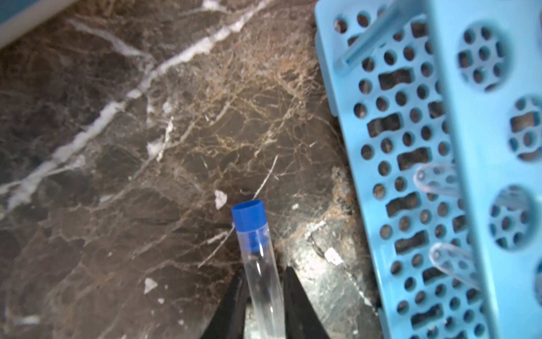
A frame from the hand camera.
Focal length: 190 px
**Question:** Distance from the jaw tips to the blue test-tube rack at pixel column 411, row 176 along the approach axis?
[a] 24 millimeters
[b] 11 millimeters
**Answer:** a

**Question:** What is the lateral distance, with direction, from the gripper tips to the blue test-tube rack at pixel column 411, row 176?
[a] 77 millimeters right
[b] 77 millimeters left
**Answer:** a

**Question:** teleop check: sideways distance from claw to the blue-capped test tube at pixel column 255, row 249? No need to be exact.
**Answer:** 4 millimeters left

**Question:** State the up/down offset of the blue-capped test tube at pixel column 255, row 249 from the gripper's pointing line in the gripper's frame. No need to be exact.
**Answer:** 16 millimeters up

